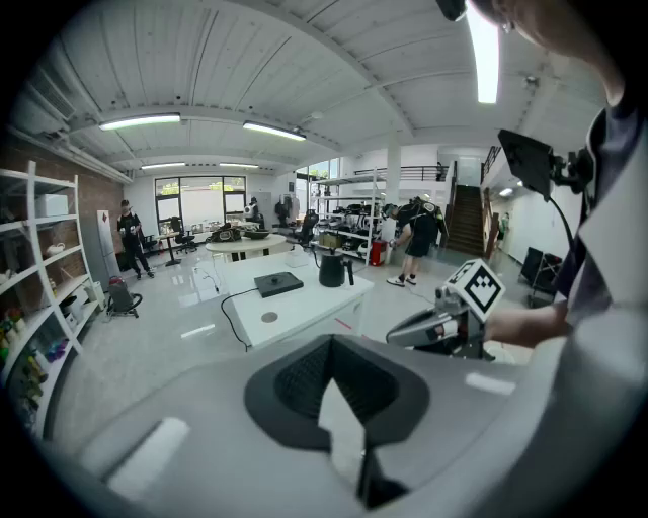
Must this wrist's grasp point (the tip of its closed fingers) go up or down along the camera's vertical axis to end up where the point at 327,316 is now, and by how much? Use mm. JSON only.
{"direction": "down", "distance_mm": 165}

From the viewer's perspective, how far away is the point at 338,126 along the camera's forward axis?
2.578 metres

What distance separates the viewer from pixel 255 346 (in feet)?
1.216

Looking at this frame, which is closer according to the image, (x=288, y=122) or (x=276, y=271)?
(x=276, y=271)

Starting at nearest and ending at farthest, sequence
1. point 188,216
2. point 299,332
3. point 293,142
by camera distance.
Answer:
point 299,332, point 293,142, point 188,216

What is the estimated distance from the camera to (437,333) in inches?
7.33

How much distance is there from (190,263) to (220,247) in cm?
266.1

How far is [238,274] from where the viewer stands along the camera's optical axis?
2.586 ft

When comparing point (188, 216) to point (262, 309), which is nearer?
point (262, 309)

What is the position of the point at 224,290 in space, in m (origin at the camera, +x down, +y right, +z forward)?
(0.483, -1.555, 2.029)

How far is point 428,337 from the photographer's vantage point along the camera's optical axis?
189 mm

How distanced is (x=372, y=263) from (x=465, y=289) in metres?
3.064

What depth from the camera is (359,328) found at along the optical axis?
0.796 meters

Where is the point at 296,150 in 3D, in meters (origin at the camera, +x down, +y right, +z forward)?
(-3.189, -0.907, 3.864)

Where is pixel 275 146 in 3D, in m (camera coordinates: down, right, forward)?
(-3.042, -1.378, 3.442)

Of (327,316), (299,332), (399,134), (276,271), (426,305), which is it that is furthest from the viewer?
(399,134)

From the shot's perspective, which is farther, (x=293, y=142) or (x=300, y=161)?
(x=300, y=161)

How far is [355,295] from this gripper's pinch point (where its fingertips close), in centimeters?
56.0

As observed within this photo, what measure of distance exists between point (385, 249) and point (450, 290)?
3116 mm

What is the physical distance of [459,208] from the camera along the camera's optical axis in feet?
15.226

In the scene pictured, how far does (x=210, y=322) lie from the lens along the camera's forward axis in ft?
4.527

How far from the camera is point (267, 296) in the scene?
597 millimetres

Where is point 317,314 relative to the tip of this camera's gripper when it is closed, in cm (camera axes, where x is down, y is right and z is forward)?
(14.2, -4.2, 41.0)

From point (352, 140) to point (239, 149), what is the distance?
9.848 ft

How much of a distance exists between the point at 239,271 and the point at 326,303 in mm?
577

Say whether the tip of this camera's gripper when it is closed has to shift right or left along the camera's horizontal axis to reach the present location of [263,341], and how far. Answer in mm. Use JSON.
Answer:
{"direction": "left", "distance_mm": 189}

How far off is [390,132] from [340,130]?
3.451 ft
